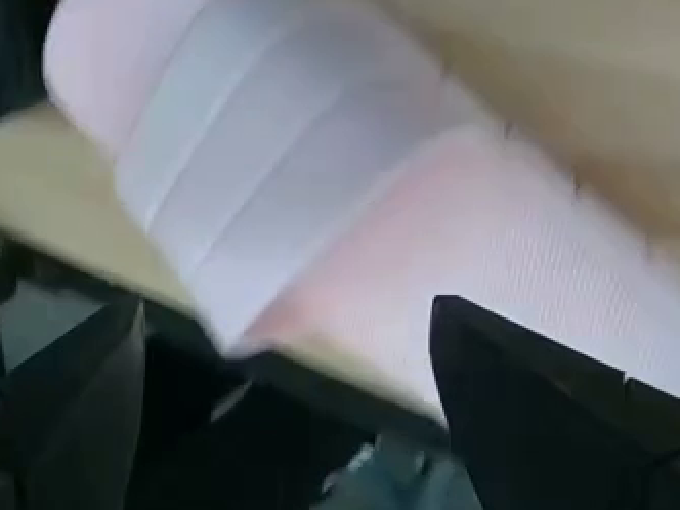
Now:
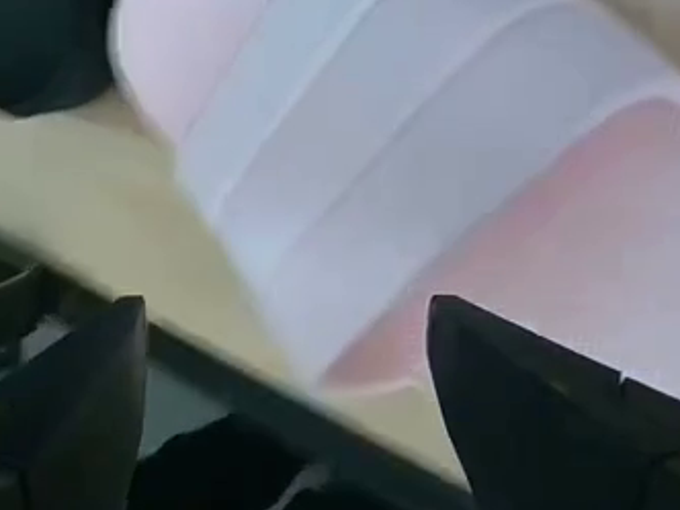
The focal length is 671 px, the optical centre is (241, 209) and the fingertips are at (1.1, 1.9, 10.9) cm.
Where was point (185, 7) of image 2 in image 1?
[105, 46]
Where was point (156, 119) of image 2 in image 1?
[94, 134]
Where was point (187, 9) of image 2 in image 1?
[107, 48]
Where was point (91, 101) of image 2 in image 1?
[29, 108]
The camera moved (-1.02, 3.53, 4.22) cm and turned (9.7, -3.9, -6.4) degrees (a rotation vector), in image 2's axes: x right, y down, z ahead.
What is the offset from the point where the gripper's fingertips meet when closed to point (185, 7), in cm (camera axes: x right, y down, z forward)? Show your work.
In image 1: (105, 46)
Lens distortion: small
Without the rotation = (105, 46) rotated by (-9.7, 3.9, 6.4) degrees = (167, 153)
Parallax in y = 153 - 7 = 146 px
Pixels from centre = 153 - 209 = -56 px
Depth = (focal length * move down - pixels from centre * move ahead) / parallax = (671 * 3.53 - (-56) * 4.22) / 146 = (2368.63 - (-236.32)) / 146 = 2604.95 / 146 = 17.8 cm
Right of the camera = (x - centre x) * depth / focal length = (185 - 241) * 17.8 / 671 = -1.5 cm
Down from the camera = (y - centre y) * depth / focal length = (7 - 209) * 17.8 / 671 = -5.4 cm
Offset = (right, down, depth) - fingertips = (-1.5, -5.4, 17.8) - (1.1, 1.9, 10.9) = (-2.6, -7.3, 6.9) cm
Is that point where the fingertips would close? no
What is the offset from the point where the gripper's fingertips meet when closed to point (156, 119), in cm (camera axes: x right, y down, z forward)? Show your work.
In image 1: (94, 134)
Lens distortion: small
Without the rotation = (94, 134) rotated by (-9.7, 3.9, 6.4) degrees = (145, 235)
Parallax in y = 235 - 119 = 116 px
Pixels from centre = 235 - 209 = 26 px
Depth = (focal length * move down - pixels from centre * move ahead) / parallax = (671 * 3.53 - 26 * 4.22) / 116 = (2368.63 - 109.72) / 116 = 2258.91 / 116 = 19.5 cm
Right of the camera = (x - centre x) * depth / focal length = (156 - 241) * 19.5 / 671 = -2.5 cm
Down from the camera = (y - centre y) * depth / focal length = (119 - 209) * 19.5 / 671 = -2.6 cm
Offset = (right, down, depth) - fingertips = (-2.5, -2.6, 19.5) - (1.1, 1.9, 10.9) = (-3.6, -4.5, 8.6) cm
Is that point where the fingertips would close? no
